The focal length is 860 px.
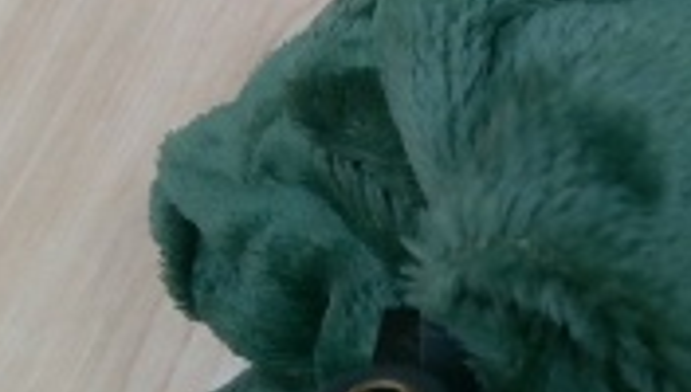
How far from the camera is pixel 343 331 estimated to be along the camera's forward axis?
0.116 m

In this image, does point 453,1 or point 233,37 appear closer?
point 453,1

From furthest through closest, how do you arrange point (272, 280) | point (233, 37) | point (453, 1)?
point (233, 37)
point (272, 280)
point (453, 1)

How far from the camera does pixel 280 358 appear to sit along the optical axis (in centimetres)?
12.8

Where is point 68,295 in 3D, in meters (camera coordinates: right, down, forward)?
(-0.073, 0.027, 0.242)

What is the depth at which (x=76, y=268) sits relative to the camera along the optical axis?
243mm

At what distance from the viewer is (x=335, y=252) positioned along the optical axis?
0.401 feet

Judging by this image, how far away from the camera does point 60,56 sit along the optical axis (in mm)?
257

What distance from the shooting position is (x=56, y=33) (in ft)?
0.850

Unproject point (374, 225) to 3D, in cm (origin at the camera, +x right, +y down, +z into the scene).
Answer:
(0.5, 0.4, 12.1)

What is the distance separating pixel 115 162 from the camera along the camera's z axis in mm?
246

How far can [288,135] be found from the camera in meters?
0.134

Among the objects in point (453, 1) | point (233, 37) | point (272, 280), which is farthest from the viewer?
point (233, 37)

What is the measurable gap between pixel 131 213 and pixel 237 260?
0.395 ft

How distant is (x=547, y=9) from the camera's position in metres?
0.083

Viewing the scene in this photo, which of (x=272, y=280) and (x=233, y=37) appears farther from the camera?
(x=233, y=37)

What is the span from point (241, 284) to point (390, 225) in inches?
1.00

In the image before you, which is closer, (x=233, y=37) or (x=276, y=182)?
(x=276, y=182)

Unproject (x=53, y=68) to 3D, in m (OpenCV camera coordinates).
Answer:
(-0.081, -0.036, 0.257)

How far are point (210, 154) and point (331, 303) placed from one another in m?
0.037

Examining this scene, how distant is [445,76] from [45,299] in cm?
18.7

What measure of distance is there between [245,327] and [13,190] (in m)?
0.146

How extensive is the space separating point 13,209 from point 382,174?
0.165m
